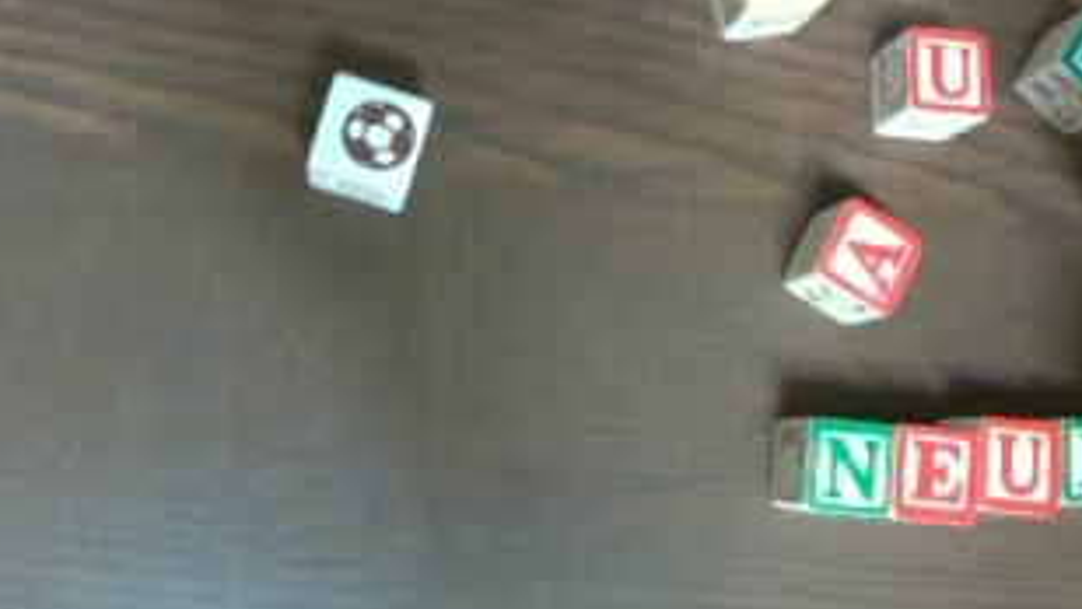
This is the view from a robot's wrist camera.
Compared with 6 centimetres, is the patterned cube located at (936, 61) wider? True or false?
false
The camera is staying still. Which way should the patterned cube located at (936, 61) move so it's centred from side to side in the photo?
left
